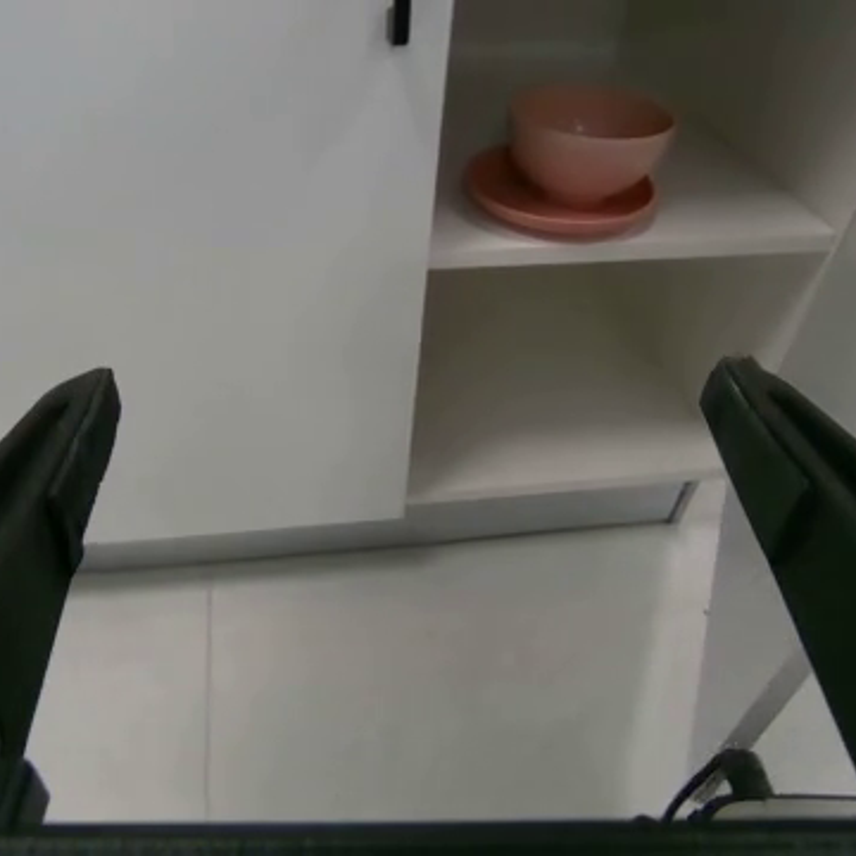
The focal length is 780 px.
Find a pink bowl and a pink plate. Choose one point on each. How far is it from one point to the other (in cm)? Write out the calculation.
Pink bowl: at (609, 153), depth ≈ 64.6 cm
Pink plate: at (502, 191), depth ≈ 69.6 cm
Difference in the image plane ≈ 8.2 cm
Depth difference = 69.6 - 64.6 = 5.0 cm
Straight-line distance = √(difference in the image plane² + depth difference²) = √(8.2² + 5.0²) = 9.6 cm
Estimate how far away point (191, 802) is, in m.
0.706
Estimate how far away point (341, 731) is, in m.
0.759
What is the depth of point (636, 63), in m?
0.978
